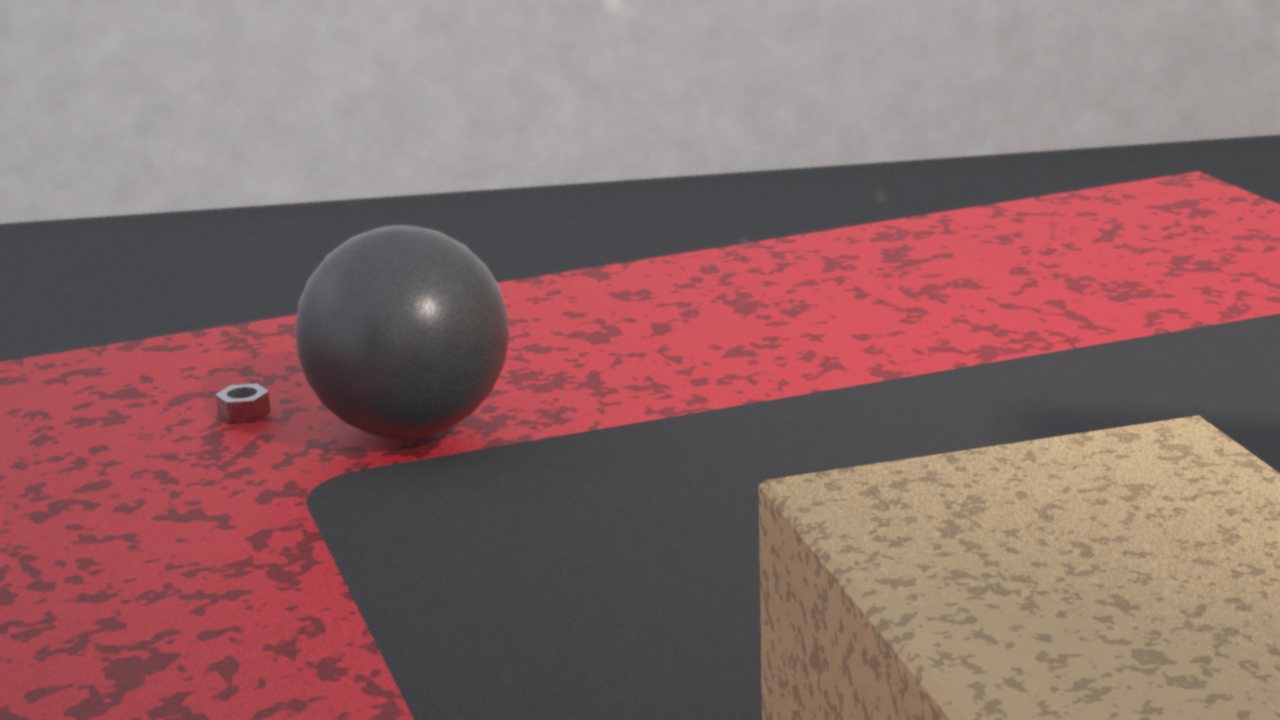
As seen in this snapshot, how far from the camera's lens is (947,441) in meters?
0.42

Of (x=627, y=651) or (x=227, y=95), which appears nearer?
(x=627, y=651)

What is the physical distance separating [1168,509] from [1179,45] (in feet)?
11.90

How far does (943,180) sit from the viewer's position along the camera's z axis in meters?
3.58

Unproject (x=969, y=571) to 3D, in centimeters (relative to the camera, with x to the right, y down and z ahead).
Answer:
(3.3, 2.1, 20.9)

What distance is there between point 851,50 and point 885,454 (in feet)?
10.70

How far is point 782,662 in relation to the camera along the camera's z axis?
0.761ft

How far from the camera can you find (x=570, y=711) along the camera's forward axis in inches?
12.91

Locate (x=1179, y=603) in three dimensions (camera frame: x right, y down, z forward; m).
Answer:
(0.052, 0.023, 0.202)

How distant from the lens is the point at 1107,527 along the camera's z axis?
0.22m

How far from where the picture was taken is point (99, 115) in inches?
137.27

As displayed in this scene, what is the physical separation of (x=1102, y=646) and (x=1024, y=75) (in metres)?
3.57

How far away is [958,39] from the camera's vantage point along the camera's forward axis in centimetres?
363.3

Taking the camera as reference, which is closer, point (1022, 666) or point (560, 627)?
point (1022, 666)

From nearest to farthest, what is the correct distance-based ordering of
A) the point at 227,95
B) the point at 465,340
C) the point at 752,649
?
the point at 752,649 → the point at 465,340 → the point at 227,95

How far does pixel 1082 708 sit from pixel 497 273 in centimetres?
302.8

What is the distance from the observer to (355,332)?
407mm
